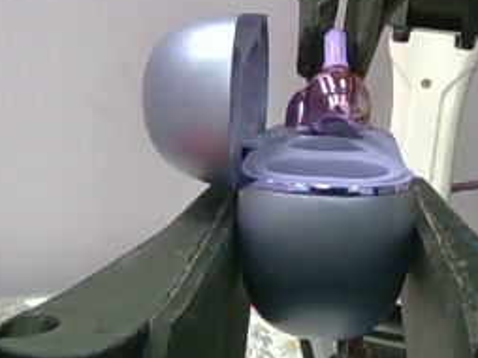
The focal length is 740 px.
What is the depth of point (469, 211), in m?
0.875
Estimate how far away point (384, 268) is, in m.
0.107
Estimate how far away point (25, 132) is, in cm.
73.8
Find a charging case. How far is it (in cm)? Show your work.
Location: (324, 215)
Edge pixels: (200, 24), (383, 318)
Apparent size = √((383 − 200)² + (318 − 24)²) = 346 px
Physical size ≈ 5.2 cm
Distance = focal length × physical size ÷ apparent size = 740 × 5.2 ÷ 346 = 11.1 cm
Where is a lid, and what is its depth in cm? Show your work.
Location: (207, 68)
Edge pixels: (206, 21), (206, 181)
Apparent size = 181 − 21 = 160 px
Physical size ≈ 2.4 cm
Distance = focal length × physical size ÷ apparent size = 740 × 2.4 ÷ 160 = 11.1 cm
